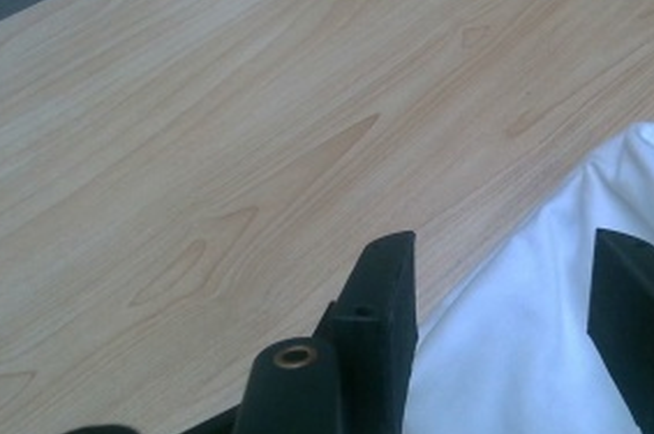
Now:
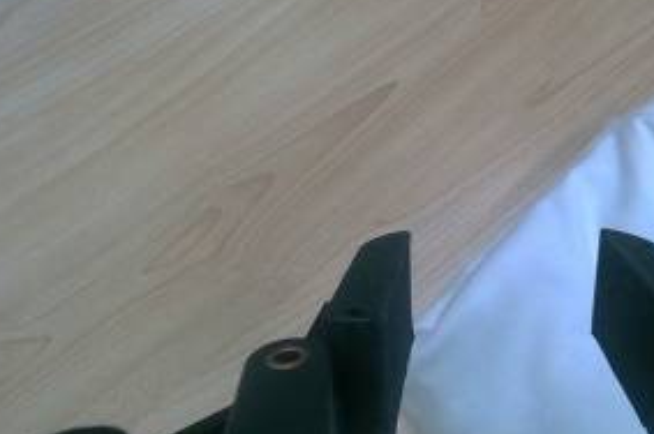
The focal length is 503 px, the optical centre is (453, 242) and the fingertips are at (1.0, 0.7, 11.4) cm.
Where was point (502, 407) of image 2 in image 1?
out of view
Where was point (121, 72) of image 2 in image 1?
[109, 105]
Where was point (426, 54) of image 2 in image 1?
[407, 86]
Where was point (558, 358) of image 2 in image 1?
[533, 392]
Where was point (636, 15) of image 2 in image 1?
[612, 45]
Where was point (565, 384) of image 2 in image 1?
[537, 418]
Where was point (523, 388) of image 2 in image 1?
[499, 421]
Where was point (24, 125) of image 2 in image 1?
[13, 159]
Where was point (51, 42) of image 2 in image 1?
[41, 75]
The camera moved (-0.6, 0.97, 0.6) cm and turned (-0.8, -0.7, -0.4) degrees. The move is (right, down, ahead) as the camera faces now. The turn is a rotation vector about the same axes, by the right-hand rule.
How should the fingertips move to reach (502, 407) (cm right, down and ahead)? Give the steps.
In image 1: out of view, so can't triangulate
Depth by eye ≈ 16.8 cm
Right of the camera = (x - centre x) * depth / focal length = (502 - 453) * 16.8 / 503 = 1.6 cm
Down from the camera = (y - centre y) * depth / focal length = (407 - 242) * 16.8 / 503 = 5.5 cm
From the fingertips = (right, down, depth) - fingertips = (1.6, 5.5, 16.8) - (1.0, 0.7, 11.4) = (0.6, 4.8, 5.4) cm
Between the fingers? no
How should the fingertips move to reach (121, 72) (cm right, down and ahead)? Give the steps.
In image 1: (109, 105)
Lens distortion: small
Corrected for the turn = (109, 105) rotated by (0.8, 0.7, 0.4) degrees = (118, 96)
Disparity in y = 96 - 72 = 24 px
Pixels from centre = 96 - 242 = -146 px
Depth = (focal length * move down - pixels from centre * move ahead) / disparity = (503 * 0.97 - (-146) * 0.6) / 24 = (487.91 - (-87.6)) / 24 = 575.51 / 24 = 24.0 cm
Right of the camera ≈ -16.0 cm
Down from the camera ≈ -8.2 cm
From the fingertips = (right, down, depth) - fingertips = (-16.0, -8.2, 24.0) - (1.0, 0.7, 11.4) = (-17.0, -8.9, 12.6) cm
Between the fingers? no
